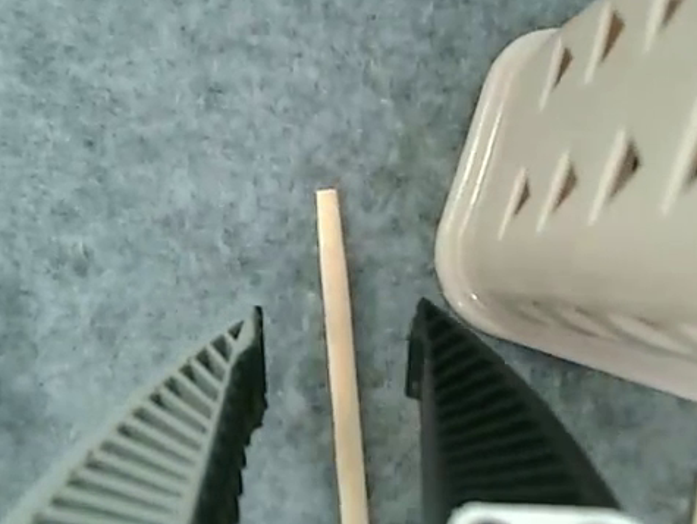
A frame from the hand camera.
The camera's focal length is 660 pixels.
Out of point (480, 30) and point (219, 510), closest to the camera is point (219, 510).
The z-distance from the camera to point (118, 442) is 9.3 centimeters.
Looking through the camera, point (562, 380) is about 15.3 centimeters away.
